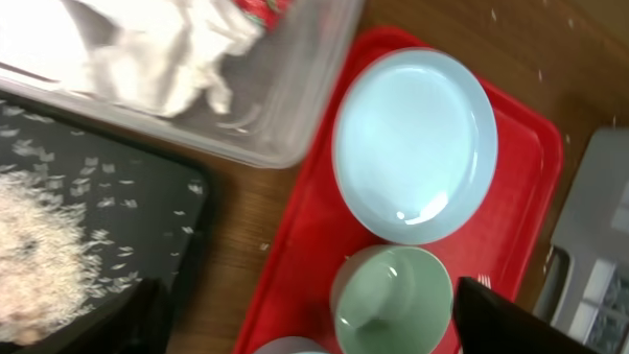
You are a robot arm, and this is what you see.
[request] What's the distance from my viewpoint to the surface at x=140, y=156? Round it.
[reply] 26 cm
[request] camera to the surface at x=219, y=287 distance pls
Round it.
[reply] 30 cm
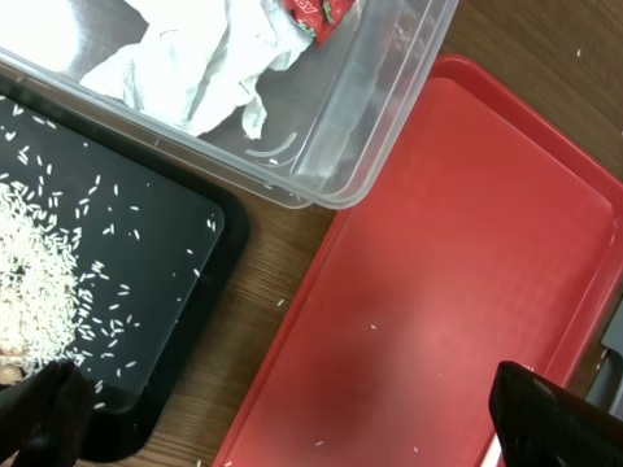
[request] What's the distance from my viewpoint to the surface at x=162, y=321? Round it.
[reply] 29 cm
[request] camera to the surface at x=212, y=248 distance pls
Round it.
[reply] 29 cm
